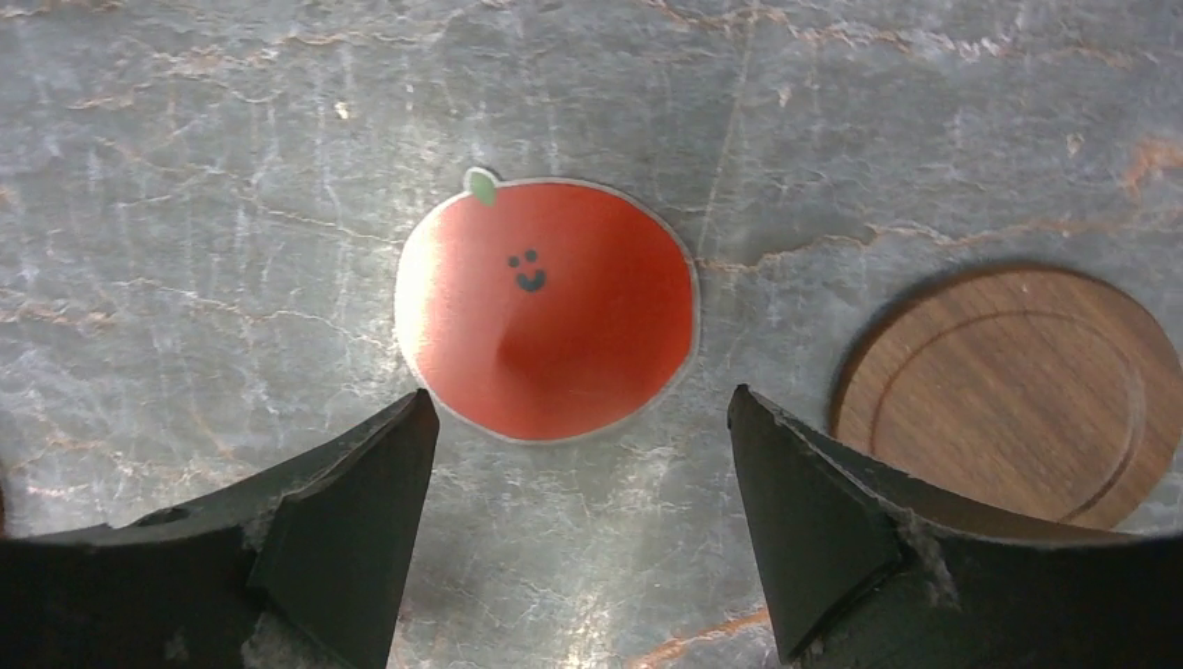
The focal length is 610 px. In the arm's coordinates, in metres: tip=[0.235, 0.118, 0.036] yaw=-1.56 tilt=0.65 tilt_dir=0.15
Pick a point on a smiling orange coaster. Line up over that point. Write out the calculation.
Smiling orange coaster: at (544, 310)
Where the gripper would land: (593, 370)
Gap right in the image ≈ -0.014 m
Gap up in the image ≈ 0.018 m
Image right, in the arm's axes = (cos(yaw), sin(yaw)) = (cos(-1.56), sin(-1.56)) = (0.011, -1.000)
Image up, in the arm's axes = (-sin(yaw), cos(yaw)) = (1.000, 0.011)
Move = gap right × image right + gap up × image up = -0.014 × (0.011, -1.000) + 0.018 × (1.000, 0.011) = (0.018, 0.014) m
Goal = tip + move = (0.235, 0.118) + (0.018, 0.014) = (0.253, 0.132) m
Distance to move = √(0.018² + 0.014²) = 0.023 m
Lined up before moving (within 0.02 m)? 0.023 ≥ 0.02, so no
